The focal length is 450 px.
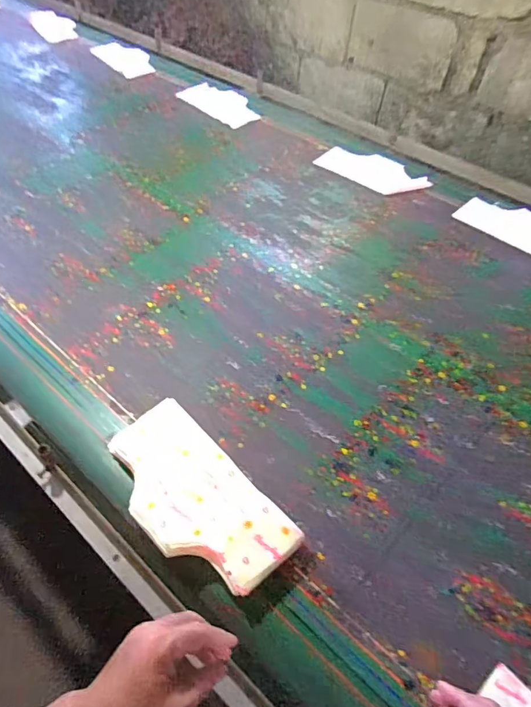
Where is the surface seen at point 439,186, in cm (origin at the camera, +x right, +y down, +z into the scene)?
(43.6, -42.1, 128.4)

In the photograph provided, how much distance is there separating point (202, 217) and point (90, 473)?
2.326 ft

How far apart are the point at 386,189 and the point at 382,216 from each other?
0.11m

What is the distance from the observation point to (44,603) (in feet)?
4.32

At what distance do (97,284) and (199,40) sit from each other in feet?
5.57

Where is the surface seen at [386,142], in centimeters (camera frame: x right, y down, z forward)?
(33.2, -58.9, 141.1)

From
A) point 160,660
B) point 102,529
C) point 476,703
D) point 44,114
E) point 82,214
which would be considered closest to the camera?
point 160,660

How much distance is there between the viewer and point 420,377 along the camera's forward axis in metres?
0.87

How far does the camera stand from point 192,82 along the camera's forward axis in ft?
5.15

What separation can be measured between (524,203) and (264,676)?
1253 mm

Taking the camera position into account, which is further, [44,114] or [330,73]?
[330,73]

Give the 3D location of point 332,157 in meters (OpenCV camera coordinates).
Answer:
(0.172, -0.530, 1.345)

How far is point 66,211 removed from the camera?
3.639 feet

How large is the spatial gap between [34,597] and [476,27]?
2248 millimetres

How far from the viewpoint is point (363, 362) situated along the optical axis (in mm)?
885

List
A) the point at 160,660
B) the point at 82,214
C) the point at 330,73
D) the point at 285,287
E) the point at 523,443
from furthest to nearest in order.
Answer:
the point at 330,73 > the point at 82,214 > the point at 285,287 > the point at 523,443 > the point at 160,660

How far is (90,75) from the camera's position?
157.5 cm

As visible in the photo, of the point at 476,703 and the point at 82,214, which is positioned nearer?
the point at 476,703

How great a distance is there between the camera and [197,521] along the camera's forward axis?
24.14 inches

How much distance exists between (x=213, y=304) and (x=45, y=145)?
31.36 inches

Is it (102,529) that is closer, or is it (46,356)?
(102,529)

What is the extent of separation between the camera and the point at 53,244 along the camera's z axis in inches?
40.66

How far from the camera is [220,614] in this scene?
595 millimetres
